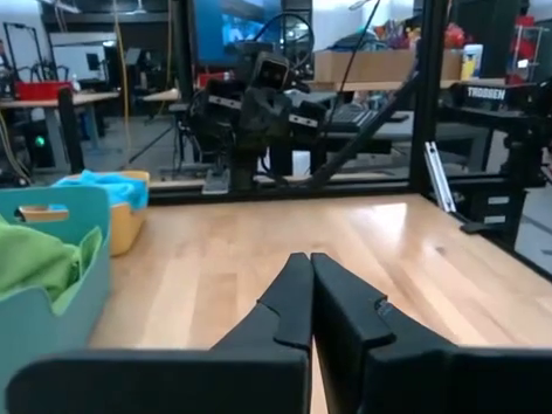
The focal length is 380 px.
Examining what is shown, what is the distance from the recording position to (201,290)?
46.0cm

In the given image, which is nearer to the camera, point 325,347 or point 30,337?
point 325,347

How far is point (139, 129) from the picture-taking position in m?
5.374

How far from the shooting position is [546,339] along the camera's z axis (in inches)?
14.38

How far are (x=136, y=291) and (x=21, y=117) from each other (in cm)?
501.6

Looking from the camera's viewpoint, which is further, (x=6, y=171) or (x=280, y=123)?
(x=6, y=171)

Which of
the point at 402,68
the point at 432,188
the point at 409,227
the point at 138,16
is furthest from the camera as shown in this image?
the point at 138,16

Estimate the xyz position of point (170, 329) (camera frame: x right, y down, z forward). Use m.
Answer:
(-0.110, 0.127, 0.391)

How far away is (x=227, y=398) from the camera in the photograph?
3.5cm

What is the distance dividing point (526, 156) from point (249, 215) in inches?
23.35

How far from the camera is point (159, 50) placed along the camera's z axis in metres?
5.194

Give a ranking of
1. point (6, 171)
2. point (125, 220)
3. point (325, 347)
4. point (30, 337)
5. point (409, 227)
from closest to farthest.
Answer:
point (325, 347), point (30, 337), point (125, 220), point (409, 227), point (6, 171)

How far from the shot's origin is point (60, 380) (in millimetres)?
35

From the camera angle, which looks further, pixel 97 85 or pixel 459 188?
pixel 97 85

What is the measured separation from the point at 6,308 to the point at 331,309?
0.235 metres

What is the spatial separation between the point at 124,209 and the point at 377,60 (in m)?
1.957

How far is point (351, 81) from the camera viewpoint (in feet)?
7.052

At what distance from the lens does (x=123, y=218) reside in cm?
52.5

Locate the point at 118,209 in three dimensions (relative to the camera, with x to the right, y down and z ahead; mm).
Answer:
(-215, 4, 516)

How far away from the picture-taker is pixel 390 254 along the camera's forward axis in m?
0.533

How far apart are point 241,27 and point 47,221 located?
1.037 meters

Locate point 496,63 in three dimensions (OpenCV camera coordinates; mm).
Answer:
(1306, -849, 2241)

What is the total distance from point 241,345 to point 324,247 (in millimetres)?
506
